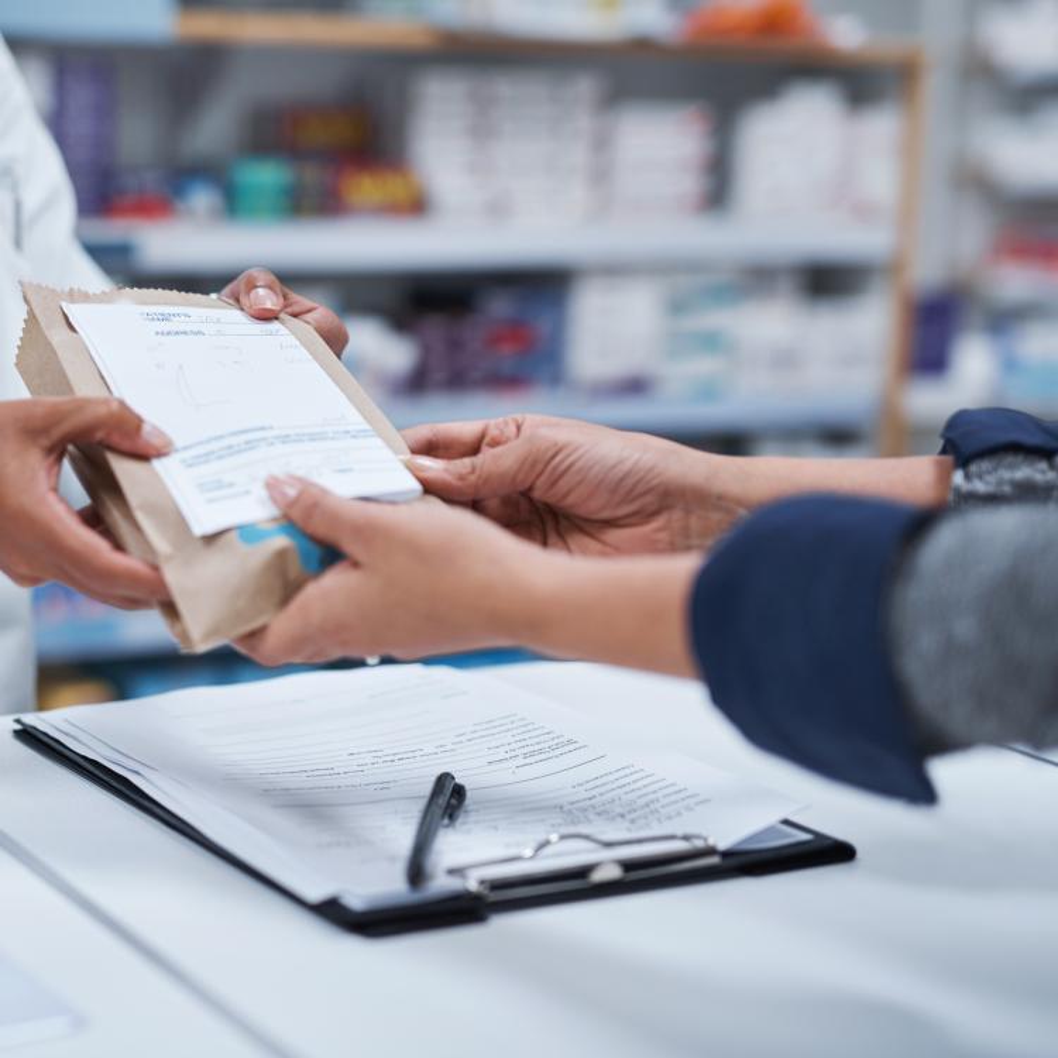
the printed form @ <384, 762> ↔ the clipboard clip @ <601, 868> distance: 15.9 centimetres
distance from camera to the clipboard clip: 105.9 centimetres
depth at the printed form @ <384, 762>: 117.9 centimetres
